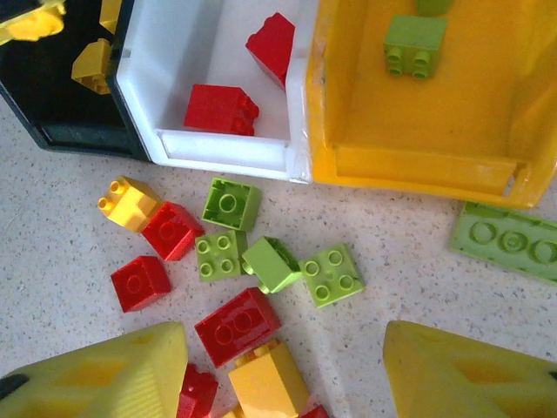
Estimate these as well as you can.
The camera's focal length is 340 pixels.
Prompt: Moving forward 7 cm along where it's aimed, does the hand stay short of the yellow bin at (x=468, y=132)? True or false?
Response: true

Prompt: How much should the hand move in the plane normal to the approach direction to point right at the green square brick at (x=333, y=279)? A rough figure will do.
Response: right 3 cm / down 6 cm

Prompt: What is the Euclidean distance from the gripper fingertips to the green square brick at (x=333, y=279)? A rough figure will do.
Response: about 12 cm

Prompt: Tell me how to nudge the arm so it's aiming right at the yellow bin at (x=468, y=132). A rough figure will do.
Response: right 12 cm / up 2 cm

